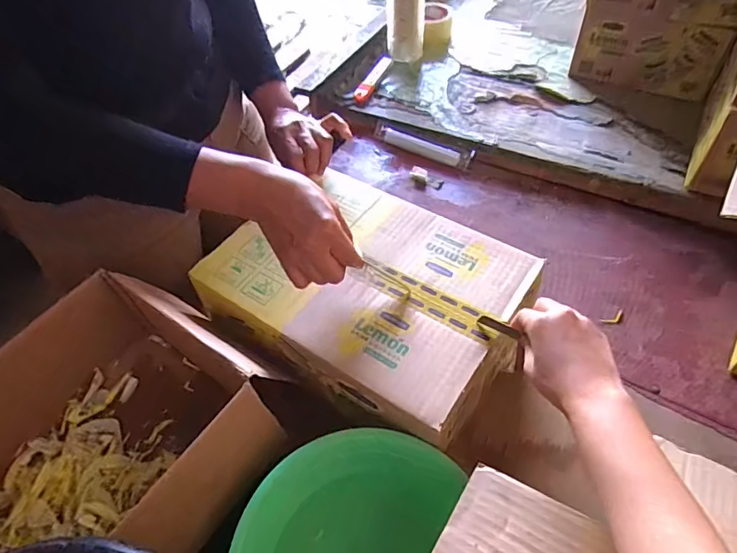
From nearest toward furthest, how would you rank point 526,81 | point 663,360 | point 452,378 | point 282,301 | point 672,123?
point 452,378
point 282,301
point 663,360
point 672,123
point 526,81

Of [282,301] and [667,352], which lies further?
[667,352]

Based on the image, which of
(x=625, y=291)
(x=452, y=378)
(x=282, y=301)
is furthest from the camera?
(x=625, y=291)

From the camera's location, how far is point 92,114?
22.25 inches

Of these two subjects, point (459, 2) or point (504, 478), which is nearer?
point (504, 478)

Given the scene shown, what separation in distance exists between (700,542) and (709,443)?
33.2cm

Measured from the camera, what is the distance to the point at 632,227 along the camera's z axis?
29.14 inches

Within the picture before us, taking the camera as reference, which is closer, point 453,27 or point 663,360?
point 663,360

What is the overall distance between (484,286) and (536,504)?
0.723ft

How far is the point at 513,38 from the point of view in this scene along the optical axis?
1.07 meters

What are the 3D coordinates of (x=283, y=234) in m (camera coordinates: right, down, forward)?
(-0.080, -0.040, 0.466)

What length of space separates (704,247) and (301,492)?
646mm

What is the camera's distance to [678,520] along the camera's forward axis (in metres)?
0.28

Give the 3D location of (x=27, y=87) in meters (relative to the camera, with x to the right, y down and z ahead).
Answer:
(-0.351, -0.195, 0.505)

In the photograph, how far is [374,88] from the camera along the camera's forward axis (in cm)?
97.5

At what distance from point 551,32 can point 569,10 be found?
9.9 centimetres

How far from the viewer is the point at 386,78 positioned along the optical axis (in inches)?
39.45

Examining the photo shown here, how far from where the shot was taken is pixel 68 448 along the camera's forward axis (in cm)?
54.9

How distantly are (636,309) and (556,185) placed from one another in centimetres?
24.4

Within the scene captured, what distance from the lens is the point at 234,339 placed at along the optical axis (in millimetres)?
598

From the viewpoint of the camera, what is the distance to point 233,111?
69.2 centimetres

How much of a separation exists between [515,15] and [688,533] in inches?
45.54

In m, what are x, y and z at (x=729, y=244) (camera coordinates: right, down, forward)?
(0.509, -0.045, 0.692)
